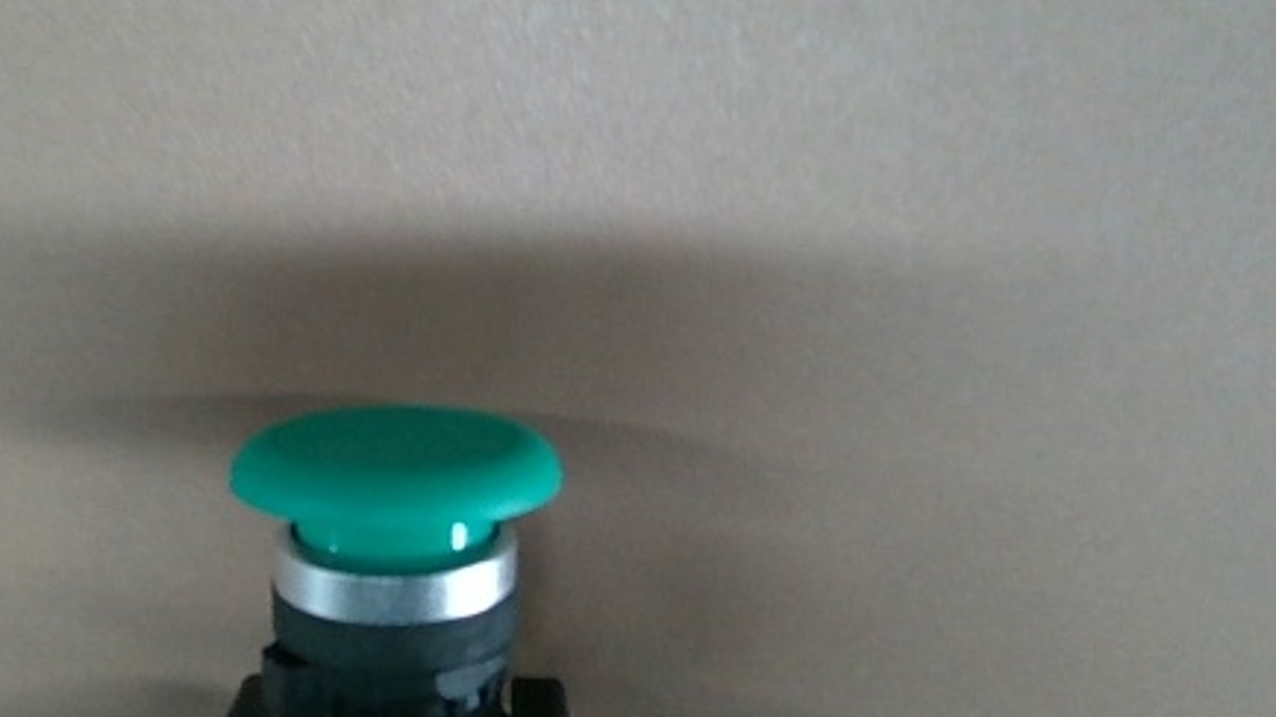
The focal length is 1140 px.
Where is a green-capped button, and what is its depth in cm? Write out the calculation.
Pixel: (380, 486)
Endpoints: (233, 489), (557, 489)
Size in pixels = 557 - 233 = 324 px
True size ≈ 4.1 cm
Depth = focal length × true size / size in pixels = 1140 × 4.1 / 324 = 14.4 cm
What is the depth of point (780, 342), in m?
0.156
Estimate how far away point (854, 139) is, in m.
0.152
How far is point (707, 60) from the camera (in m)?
0.151
